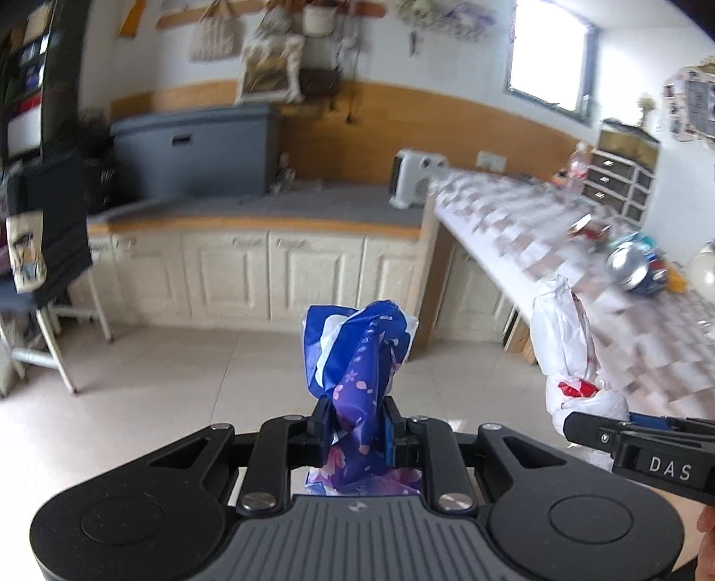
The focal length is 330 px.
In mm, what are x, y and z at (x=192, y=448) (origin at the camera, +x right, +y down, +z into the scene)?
(-46, 35, 82)

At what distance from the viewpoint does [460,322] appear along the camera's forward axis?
1.380 m

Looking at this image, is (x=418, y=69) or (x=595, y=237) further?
(x=418, y=69)

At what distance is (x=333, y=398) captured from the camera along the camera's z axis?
0.136 metres

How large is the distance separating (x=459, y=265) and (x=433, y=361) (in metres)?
0.396

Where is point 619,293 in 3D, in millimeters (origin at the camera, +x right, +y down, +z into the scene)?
(298, -38, 293)

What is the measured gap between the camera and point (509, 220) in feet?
1.608

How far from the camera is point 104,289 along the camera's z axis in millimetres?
1175

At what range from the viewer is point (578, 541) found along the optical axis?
42mm

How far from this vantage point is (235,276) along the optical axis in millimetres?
1203

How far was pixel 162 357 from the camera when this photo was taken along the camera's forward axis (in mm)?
1159

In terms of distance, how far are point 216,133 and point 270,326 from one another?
0.820 metres

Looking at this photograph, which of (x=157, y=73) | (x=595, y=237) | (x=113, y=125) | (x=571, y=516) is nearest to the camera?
(x=571, y=516)

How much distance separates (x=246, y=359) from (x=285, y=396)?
240 mm

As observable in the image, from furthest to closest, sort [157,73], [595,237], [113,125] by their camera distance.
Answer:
1. [157,73]
2. [113,125]
3. [595,237]

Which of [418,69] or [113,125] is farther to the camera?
[418,69]

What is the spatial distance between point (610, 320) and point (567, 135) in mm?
1836

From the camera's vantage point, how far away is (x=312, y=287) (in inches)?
49.25

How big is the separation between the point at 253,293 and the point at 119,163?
0.869 metres

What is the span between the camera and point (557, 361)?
19.6 centimetres

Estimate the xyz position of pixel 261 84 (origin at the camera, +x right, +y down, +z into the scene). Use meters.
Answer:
(-0.422, -1.068, 1.144)

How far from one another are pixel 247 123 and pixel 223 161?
0.582 feet
